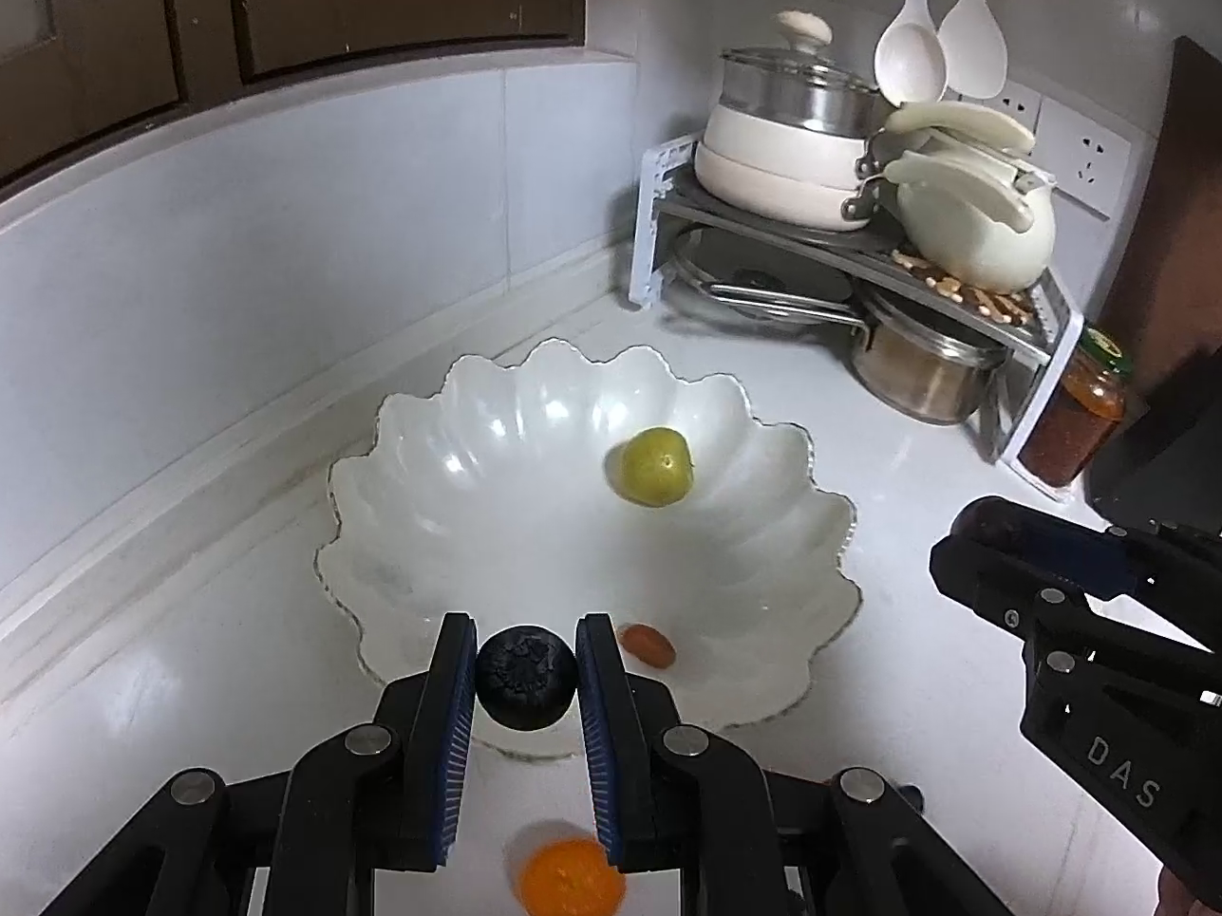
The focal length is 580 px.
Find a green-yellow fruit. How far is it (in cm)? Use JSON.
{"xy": [655, 460], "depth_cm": 34.3}
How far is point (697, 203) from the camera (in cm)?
45.0
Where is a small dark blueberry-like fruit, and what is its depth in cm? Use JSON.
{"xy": [523, 666], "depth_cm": 10.5}
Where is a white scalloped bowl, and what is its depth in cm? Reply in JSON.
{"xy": [481, 503], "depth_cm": 36.4}
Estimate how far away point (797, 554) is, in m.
0.303
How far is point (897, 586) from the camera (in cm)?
32.7
